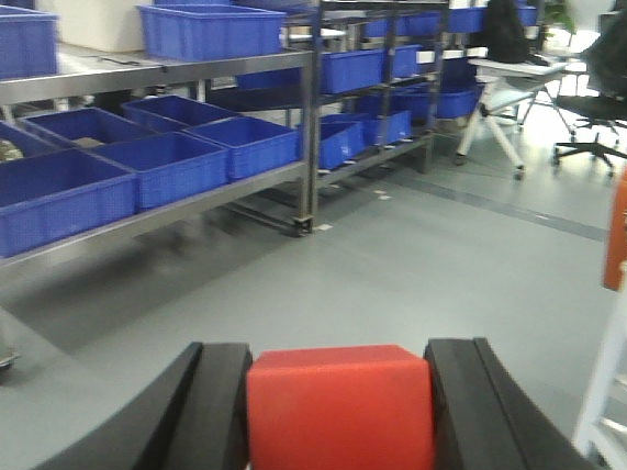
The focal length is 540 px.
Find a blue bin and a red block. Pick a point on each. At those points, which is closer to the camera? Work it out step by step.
Blue bin: pixel (59, 194), depth ≈ 160.8 cm
Red block: pixel (340, 416), depth ≈ 9.8 cm
Compare the depths: 9.8 < 160.8
Closer to the camera: red block
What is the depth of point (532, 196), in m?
3.45
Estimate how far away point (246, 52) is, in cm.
206.7
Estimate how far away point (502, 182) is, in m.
3.66
